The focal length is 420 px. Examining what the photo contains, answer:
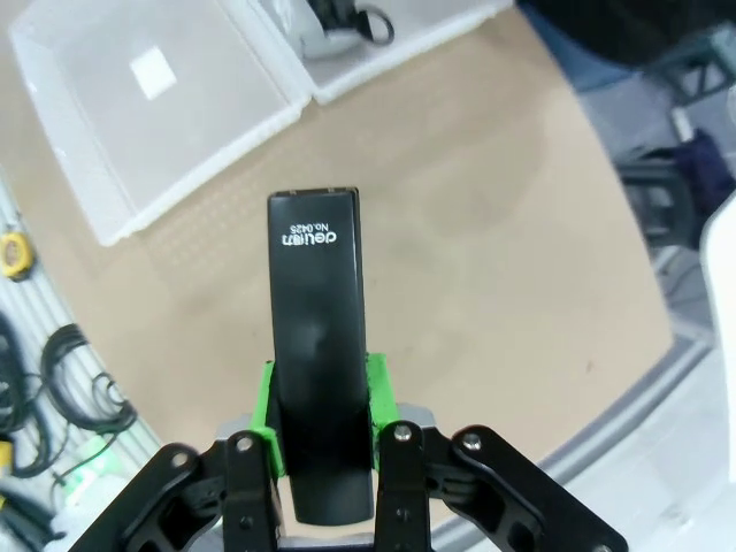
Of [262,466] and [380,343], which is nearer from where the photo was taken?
[262,466]

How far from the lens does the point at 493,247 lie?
0.411 m

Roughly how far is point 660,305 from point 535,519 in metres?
0.500

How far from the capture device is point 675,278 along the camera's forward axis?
1.470m

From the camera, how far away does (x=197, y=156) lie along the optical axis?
1.190ft

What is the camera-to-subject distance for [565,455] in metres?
1.514

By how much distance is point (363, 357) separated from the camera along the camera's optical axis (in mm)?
129

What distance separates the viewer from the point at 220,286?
387 millimetres

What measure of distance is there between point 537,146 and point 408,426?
0.383 meters

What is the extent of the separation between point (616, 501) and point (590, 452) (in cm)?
28.1

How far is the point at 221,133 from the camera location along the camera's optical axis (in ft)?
1.188

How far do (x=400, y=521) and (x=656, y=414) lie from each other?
193.5 cm

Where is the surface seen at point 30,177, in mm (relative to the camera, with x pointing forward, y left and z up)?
(344, 375, 120)

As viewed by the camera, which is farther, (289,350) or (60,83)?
(60,83)

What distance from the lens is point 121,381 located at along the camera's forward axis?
38.8 cm

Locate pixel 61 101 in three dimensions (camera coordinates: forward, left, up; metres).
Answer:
(0.307, 0.306, 0.183)

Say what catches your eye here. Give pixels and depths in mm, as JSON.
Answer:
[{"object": "black stapler", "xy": [316, 288], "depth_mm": 125}]

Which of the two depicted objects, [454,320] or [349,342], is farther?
[454,320]
